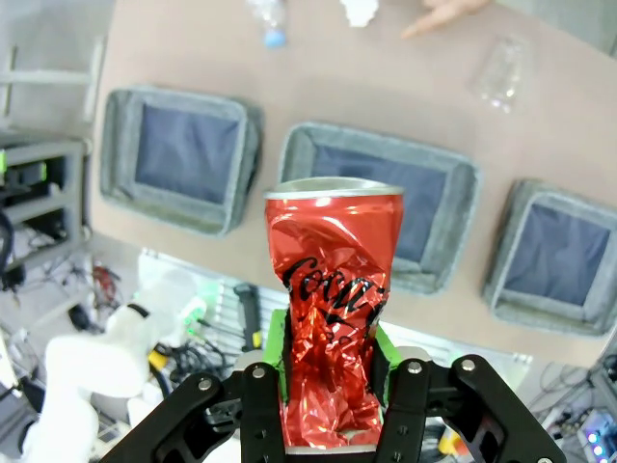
Query: Quick one: depth of point (41, 433) (cm)?
Result: 42.6
Query: Quick one: depth of the crushed red can at (333, 290) (cm)?
Result: 13.0
Query: Quick one: depth of point (184, 364) (cm)?
Result: 95.7
Query: Quick one: depth of point (147, 30) (cm)?
Result: 55.4
Query: Quick one: depth of point (29, 391) (cm)?
Result: 217.8
Query: Quick one: depth of point (27, 68) (cm)?
Result: 163.5
